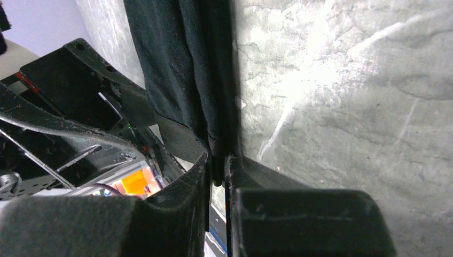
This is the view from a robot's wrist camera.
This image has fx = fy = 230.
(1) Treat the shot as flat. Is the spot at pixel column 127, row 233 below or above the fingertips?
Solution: below
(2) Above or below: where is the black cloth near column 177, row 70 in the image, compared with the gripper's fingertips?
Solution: above
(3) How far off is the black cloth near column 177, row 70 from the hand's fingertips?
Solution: approx. 6.0 cm
